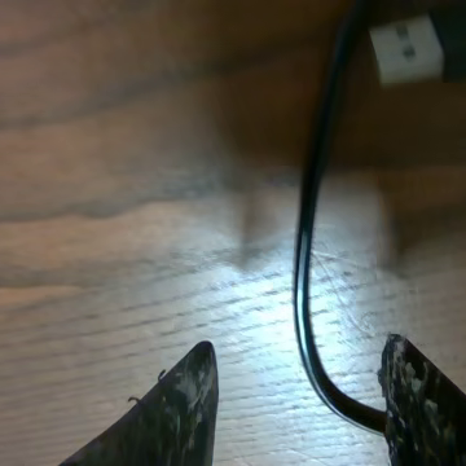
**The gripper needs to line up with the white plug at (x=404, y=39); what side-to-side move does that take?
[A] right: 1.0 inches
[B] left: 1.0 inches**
[A] right: 1.0 inches

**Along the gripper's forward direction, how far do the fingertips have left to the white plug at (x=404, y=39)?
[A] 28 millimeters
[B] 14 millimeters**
[A] 28 millimeters

